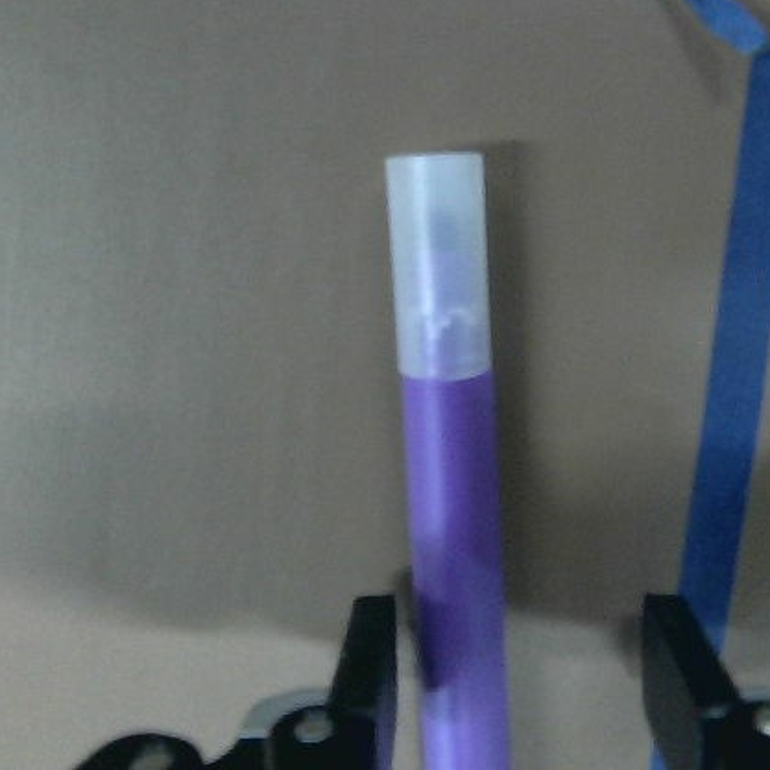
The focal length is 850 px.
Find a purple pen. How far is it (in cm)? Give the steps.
Location: (433, 189)
Edges: (406, 464), (495, 460)
Apparent size = sqrt((495 - 406)^2 + (464 - 460)^2) = 89 px
Actual size: about 1.5 cm
Depth = focal length * actual size / apparent size = 850 * 1.5 / 89 = 14.3 cm
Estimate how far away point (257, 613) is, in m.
0.16
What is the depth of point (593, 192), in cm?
14.4
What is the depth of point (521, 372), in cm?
14.9
